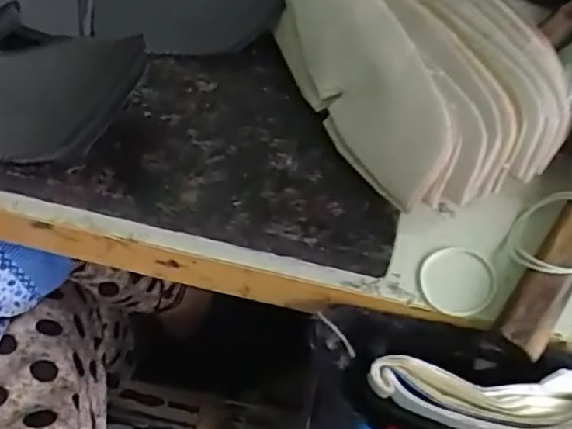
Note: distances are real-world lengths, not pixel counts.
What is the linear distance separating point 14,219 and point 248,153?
143mm

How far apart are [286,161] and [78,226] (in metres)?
0.126

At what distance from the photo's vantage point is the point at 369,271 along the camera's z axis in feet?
1.073

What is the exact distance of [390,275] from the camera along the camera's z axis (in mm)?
330

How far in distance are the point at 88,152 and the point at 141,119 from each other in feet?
0.127

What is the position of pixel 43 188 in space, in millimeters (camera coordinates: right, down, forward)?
(-137, -15, 343)

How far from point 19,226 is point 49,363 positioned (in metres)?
0.166

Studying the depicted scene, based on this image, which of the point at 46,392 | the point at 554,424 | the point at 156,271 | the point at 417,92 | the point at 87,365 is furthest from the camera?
the point at 87,365

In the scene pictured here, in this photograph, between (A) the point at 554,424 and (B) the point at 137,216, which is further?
(B) the point at 137,216

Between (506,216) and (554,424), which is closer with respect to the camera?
(554,424)

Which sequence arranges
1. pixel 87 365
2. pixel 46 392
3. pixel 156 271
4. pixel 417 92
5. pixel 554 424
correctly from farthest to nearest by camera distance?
1. pixel 87 365
2. pixel 46 392
3. pixel 156 271
4. pixel 417 92
5. pixel 554 424

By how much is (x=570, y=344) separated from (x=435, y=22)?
0.201 meters

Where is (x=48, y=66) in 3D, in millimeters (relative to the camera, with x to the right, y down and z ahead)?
(-133, -83, 339)

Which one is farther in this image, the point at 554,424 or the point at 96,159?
the point at 96,159

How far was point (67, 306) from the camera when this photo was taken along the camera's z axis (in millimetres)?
557

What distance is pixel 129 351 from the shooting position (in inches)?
34.44

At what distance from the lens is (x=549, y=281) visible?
1.025 feet

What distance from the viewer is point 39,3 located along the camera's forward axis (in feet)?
1.301

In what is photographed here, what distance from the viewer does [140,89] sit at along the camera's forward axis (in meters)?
0.378

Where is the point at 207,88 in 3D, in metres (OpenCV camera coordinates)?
(-0.050, -0.080, 0.382)

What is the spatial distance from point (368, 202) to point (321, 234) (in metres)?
0.034

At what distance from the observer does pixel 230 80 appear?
38.3 centimetres

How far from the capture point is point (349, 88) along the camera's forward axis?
35.4 centimetres
